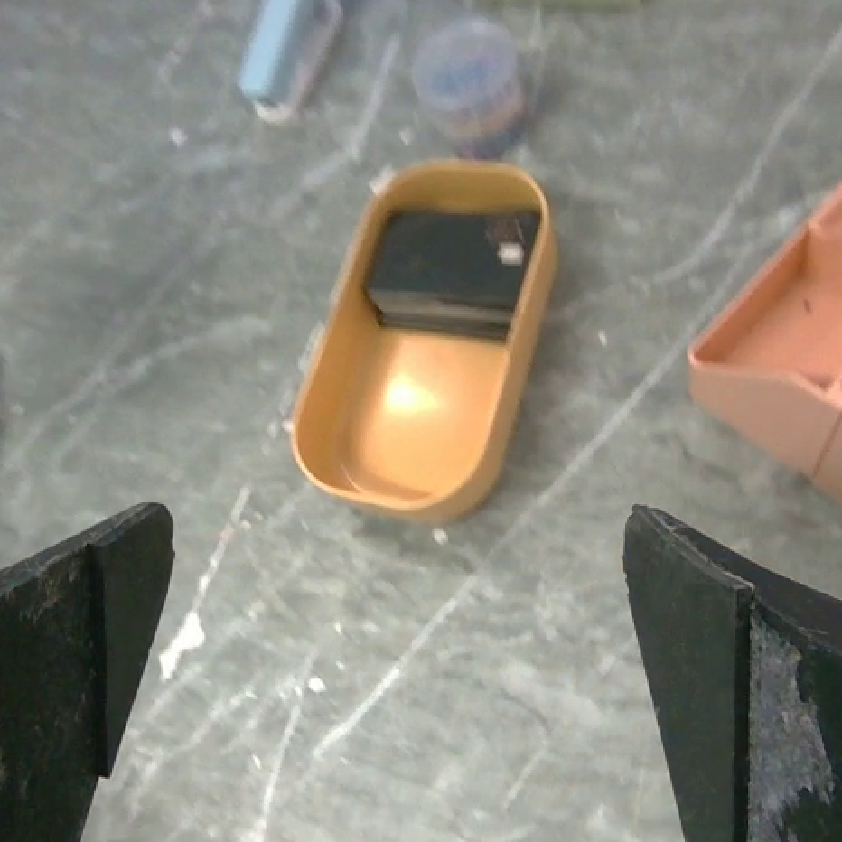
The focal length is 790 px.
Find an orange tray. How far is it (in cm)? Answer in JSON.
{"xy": [409, 392], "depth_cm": 42.4}
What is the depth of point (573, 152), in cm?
45.3
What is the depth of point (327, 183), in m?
0.502
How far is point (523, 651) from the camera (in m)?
0.362
